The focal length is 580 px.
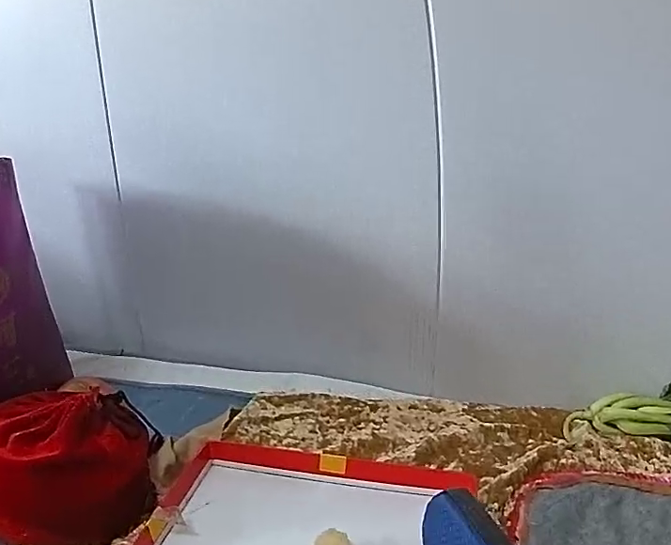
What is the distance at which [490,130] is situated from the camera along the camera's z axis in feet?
1.870

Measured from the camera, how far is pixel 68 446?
0.414 m

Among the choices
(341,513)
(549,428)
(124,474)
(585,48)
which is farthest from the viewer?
(549,428)

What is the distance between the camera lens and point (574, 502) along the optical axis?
467 mm

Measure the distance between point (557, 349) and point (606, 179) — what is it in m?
0.193

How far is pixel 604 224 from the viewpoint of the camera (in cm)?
57.0

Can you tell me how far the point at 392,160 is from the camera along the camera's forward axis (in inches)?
23.77

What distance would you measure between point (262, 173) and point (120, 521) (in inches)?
15.57

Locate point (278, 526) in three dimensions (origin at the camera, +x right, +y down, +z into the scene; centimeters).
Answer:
(-4.1, 21.6, 45.9)

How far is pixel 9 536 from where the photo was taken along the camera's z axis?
1.269ft

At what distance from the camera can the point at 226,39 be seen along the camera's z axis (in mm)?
598

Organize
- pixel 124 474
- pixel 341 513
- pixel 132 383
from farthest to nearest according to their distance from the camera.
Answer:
pixel 132 383 > pixel 341 513 > pixel 124 474

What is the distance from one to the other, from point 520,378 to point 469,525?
581 millimetres

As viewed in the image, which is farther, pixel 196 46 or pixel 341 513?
pixel 196 46

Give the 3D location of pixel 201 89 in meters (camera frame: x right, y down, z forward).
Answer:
(-0.143, -0.209, 0.623)

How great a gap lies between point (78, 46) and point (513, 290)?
589mm

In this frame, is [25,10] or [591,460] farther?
[25,10]

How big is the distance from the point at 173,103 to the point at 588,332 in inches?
21.14

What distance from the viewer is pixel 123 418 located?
494 millimetres

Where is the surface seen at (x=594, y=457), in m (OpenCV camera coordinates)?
(0.288, 0.183, 0.555)

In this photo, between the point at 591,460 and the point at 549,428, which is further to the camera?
the point at 549,428

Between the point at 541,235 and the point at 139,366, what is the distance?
0.520 metres

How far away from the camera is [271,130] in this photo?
0.622 meters
